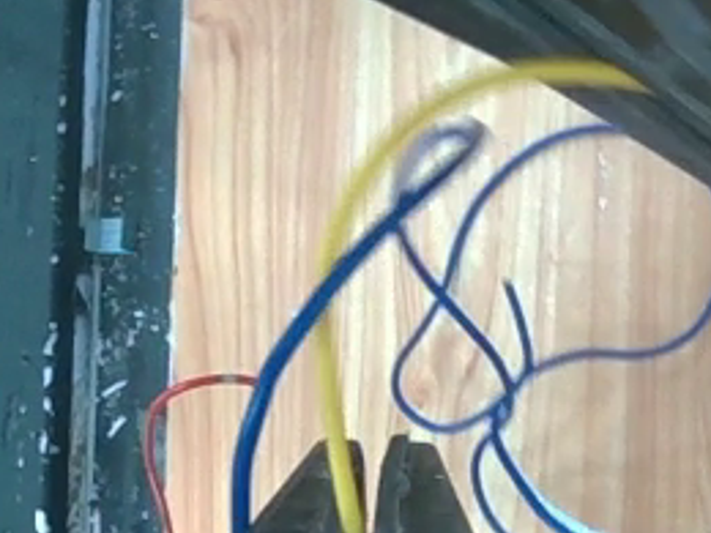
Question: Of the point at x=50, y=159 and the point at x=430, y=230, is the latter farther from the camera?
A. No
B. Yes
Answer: A.

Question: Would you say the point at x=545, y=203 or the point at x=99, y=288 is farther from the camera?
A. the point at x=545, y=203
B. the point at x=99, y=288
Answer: B.

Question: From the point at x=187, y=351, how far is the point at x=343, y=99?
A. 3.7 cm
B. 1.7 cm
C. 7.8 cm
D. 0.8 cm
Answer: C.

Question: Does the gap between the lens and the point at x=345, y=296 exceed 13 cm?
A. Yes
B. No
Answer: A.

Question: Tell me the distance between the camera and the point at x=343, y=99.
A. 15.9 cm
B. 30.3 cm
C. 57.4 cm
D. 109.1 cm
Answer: B.

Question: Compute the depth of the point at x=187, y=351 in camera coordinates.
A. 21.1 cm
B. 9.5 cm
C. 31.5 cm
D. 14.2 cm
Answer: C.

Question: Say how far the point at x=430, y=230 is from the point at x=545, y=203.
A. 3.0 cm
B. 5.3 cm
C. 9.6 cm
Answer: A.

